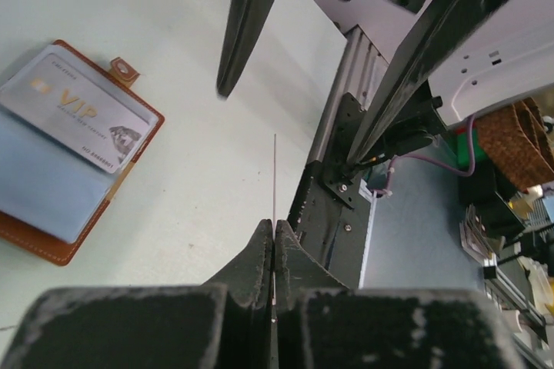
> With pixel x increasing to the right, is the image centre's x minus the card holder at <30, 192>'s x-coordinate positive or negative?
positive
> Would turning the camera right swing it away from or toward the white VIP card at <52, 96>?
away from
